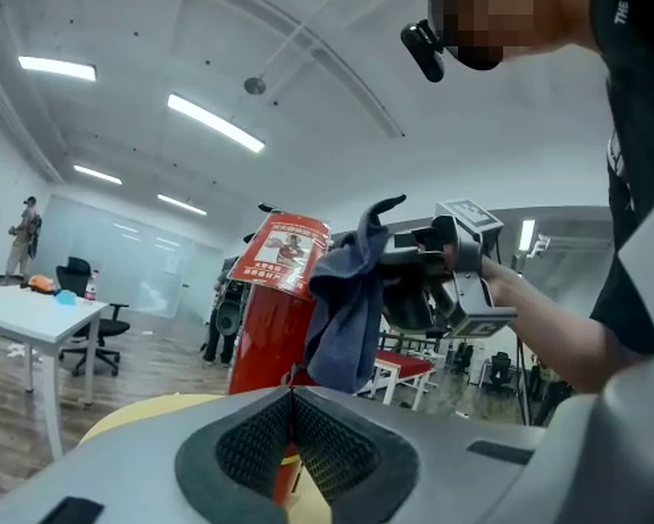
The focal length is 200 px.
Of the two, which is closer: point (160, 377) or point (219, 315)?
point (160, 377)

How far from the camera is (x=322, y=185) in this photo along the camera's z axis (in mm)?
3331

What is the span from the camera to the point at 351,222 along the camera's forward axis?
263.3 cm

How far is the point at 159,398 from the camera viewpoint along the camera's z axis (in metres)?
0.358

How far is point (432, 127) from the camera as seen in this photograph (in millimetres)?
2196

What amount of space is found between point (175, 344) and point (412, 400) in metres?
4.007

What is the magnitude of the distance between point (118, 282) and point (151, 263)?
1.016m

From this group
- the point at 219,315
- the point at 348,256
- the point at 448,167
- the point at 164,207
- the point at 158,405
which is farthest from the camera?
the point at 164,207

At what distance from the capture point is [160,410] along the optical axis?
12.43 inches

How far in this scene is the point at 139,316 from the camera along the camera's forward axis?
3285 millimetres

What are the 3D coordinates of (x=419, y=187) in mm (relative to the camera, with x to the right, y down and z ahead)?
(1020, -830, 2145)

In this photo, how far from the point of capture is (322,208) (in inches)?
124.22

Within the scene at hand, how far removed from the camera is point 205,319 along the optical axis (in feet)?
16.108

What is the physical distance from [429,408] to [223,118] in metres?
4.902

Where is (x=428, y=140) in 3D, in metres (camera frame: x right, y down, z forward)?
(1.242, -1.461, 2.204)

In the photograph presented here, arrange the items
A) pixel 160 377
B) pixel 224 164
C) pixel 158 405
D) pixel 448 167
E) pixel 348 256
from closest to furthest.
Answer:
pixel 348 256, pixel 158 405, pixel 160 377, pixel 448 167, pixel 224 164

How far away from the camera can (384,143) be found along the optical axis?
8.680 feet

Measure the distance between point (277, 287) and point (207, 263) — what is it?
241.10 inches

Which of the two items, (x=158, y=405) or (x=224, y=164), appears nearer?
(x=158, y=405)

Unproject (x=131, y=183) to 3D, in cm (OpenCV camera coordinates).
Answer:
(-523.9, -244.5, 386.4)

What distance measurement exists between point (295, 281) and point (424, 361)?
106.17 inches

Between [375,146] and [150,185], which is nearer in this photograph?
[375,146]

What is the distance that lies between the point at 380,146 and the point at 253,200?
371.6cm
